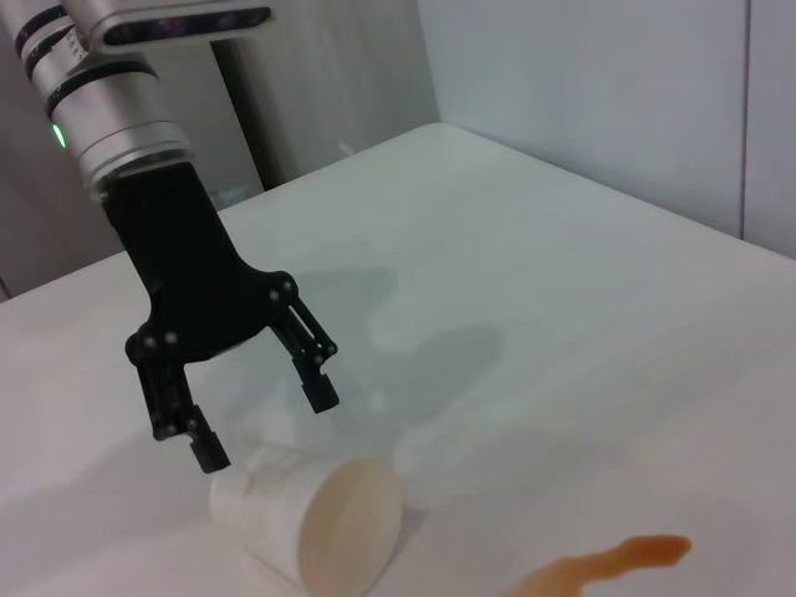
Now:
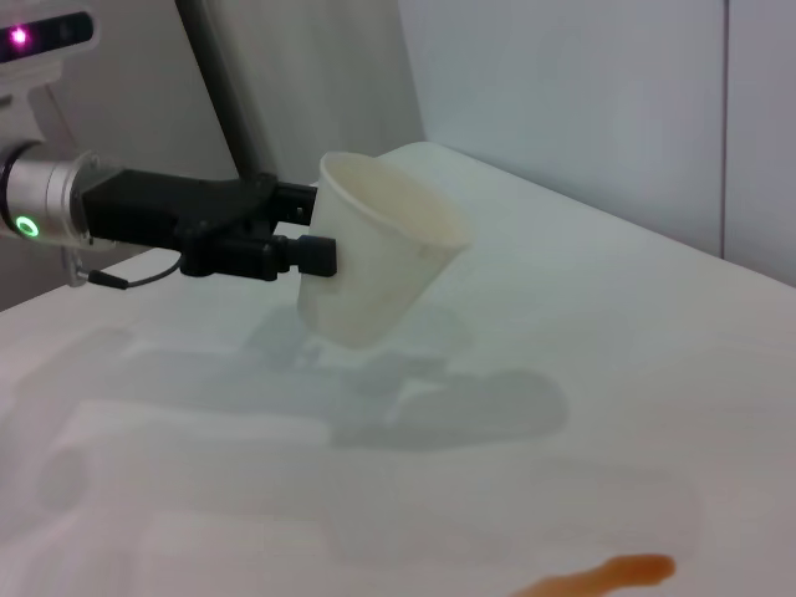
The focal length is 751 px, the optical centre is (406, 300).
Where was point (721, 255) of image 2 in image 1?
[741, 236]
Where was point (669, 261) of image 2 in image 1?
[687, 242]
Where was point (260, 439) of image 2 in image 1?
[276, 421]
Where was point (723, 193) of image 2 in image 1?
[742, 172]
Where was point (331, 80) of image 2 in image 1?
[344, 61]
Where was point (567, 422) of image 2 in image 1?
[583, 404]
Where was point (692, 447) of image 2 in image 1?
[709, 428]
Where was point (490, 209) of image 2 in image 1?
[505, 191]
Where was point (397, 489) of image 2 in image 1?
[412, 470]
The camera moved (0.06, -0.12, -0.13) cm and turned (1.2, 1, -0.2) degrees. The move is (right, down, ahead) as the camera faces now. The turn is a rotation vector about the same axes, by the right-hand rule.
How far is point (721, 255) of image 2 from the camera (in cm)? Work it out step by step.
In image 1: (741, 236)
Lens distortion: small
Without the rotation = (741, 236) rotated by (-1.2, -1, 0.2) degrees = (725, 253)
Disparity in x = 725 - 721 = 4 px, too small to triangulate
Depth ≈ 60.1 cm
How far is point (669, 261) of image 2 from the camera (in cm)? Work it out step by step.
In image 1: (687, 242)
Lens distortion: small
Without the rotation = (687, 242) rotated by (-1.2, -1, 0.2) degrees = (672, 259)
Disparity in x = 672 - 669 = 3 px, too small to triangulate
Depth ≈ 58.9 cm
